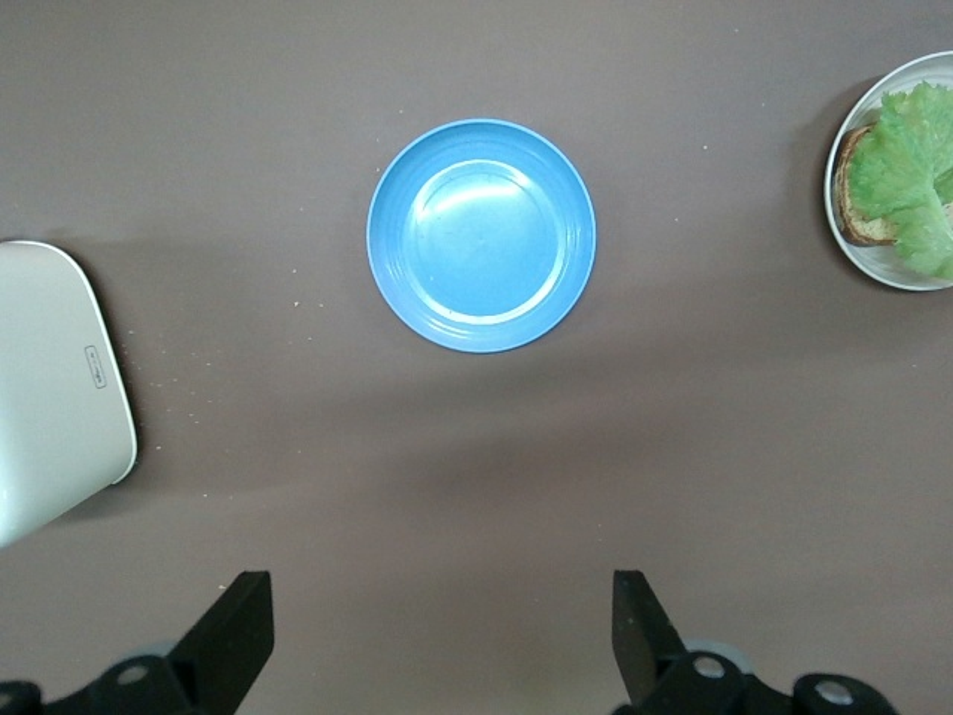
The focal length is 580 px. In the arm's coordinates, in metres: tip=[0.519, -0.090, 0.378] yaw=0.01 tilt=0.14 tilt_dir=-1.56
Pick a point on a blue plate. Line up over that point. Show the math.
Blue plate: pixel (481, 222)
Spot straight below the gripper: (469, 340)
Offset right in the image ≈ 0.014 m
Offset up in the image ≈ 0.104 m
Image right, in the arm's axes = (cos(yaw), sin(yaw)) = (cos(0.01), sin(0.01)) = (1.000, 0.010)
Image up, in the arm's axes = (-sin(yaw), cos(yaw)) = (-0.010, 1.000)
Move = offset right * image right + offset up * image up = 0.014 * (1.000, 0.010) + 0.104 * (-0.010, 1.000) = (0.013, 0.104) m
Goal = tip + move = (0.519, -0.090) + (0.013, 0.104) = (0.532, 0.014) m
Length of the move = sqrt(0.013^2 + 0.104^2) = 0.105 m
Lined up before the move (within 0.02 m)? 0.105 >= 0.02, so no
